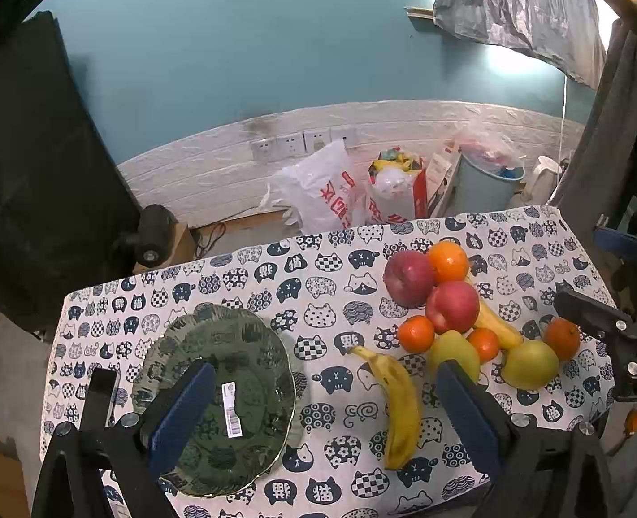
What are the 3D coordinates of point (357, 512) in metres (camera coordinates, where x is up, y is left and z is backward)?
(-0.261, -0.039, -0.192)

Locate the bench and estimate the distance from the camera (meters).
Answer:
(254, 267), 0.431 meters

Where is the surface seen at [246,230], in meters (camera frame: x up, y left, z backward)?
(0.114, 0.279, -1.045)

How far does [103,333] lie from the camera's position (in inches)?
15.67

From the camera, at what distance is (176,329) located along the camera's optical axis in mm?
391

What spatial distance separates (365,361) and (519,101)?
1096 millimetres

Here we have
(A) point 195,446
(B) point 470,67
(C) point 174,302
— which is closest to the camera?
(A) point 195,446

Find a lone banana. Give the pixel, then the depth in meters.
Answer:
[397,407], 0.256 meters

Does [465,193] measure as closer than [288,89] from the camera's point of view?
No

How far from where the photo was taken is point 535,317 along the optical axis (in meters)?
0.327

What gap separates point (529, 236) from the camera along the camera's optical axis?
0.407m

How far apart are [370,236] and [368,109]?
55.7 centimetres

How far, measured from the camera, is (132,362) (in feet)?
1.199

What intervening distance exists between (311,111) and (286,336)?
69.9cm

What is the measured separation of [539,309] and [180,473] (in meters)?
0.576

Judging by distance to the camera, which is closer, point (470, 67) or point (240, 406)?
point (240, 406)

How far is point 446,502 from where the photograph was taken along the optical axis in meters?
0.182

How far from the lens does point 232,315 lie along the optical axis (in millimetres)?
375

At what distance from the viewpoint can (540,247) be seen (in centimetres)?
40.1

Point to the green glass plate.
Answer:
(218, 398)
